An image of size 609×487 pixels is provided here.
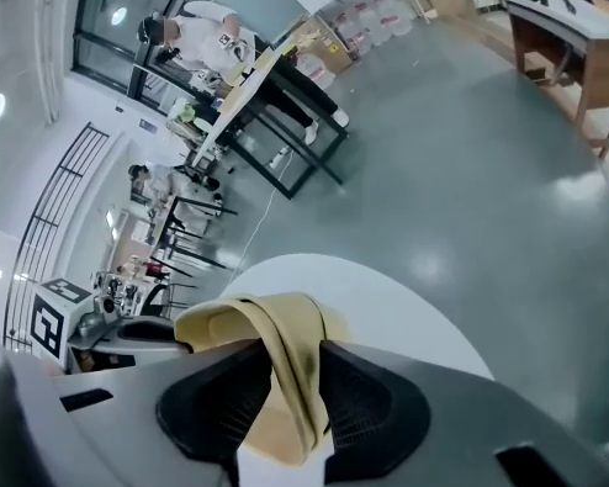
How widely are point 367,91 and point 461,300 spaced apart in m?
1.613

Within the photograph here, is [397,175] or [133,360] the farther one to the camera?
[397,175]

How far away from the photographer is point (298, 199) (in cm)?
136.6

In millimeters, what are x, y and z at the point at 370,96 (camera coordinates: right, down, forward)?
(529, -1150, 1230)

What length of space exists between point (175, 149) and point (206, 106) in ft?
4.915

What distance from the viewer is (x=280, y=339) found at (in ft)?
0.313

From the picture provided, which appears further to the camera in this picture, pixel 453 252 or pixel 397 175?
pixel 397 175

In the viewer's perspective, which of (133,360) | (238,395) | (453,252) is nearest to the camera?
(238,395)

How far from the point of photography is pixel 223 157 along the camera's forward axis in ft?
12.411

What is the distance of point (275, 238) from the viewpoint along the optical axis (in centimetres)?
140.5

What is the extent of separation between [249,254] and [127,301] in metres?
3.844

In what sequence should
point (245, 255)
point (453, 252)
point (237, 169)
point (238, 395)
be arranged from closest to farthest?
point (238, 395)
point (453, 252)
point (245, 255)
point (237, 169)

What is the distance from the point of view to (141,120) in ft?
9.445

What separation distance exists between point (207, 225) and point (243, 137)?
6.168 feet

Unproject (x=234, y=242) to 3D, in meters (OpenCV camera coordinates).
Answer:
(-0.729, -0.015, 1.879)

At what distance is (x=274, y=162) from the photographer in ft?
5.969

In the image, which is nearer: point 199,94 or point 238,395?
point 238,395

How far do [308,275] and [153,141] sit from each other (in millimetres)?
5491

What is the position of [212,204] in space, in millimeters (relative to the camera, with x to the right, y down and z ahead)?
(-1316, -580, 2489)

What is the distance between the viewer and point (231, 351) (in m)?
0.077

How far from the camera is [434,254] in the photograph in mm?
661

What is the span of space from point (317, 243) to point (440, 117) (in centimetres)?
101.6

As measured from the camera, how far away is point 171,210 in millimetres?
1539
